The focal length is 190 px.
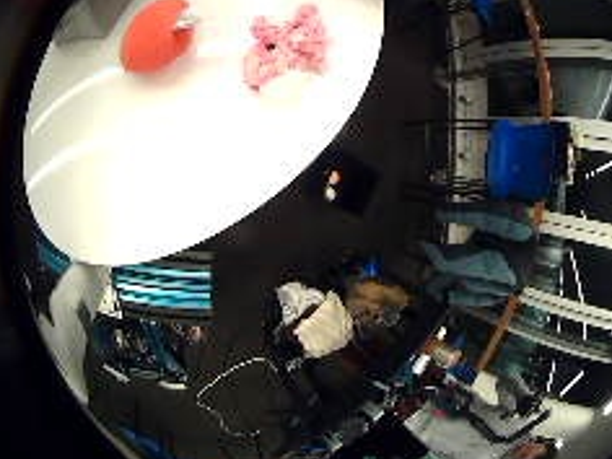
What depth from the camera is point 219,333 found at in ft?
3.720

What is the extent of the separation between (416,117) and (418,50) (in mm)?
712

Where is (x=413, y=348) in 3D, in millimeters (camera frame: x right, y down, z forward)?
(380, 491, 620)

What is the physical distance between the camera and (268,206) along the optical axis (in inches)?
41.69

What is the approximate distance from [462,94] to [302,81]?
244.4 cm

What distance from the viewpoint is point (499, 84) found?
3.333ft

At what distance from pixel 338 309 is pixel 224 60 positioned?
3.817ft

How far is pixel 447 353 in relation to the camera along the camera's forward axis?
1.832ft

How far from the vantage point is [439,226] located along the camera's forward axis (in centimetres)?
186.1

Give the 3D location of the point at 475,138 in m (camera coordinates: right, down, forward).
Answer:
(1.877, -1.004, 1.441)

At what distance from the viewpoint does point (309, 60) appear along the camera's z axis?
24.0 centimetres

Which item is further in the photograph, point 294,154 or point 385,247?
point 385,247

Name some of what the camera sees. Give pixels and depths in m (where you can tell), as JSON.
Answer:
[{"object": "pink toy", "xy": [286, 47], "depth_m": 0.201}, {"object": "table", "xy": [162, 154]}, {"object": "red toy", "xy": [156, 35]}, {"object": "screen", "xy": [162, 283]}]

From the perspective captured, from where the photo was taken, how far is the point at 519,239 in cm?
61.8

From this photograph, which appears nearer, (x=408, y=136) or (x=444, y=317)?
(x=444, y=317)

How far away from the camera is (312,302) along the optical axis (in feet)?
3.485

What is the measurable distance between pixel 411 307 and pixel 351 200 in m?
0.809

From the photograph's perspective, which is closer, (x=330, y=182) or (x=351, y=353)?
(x=330, y=182)
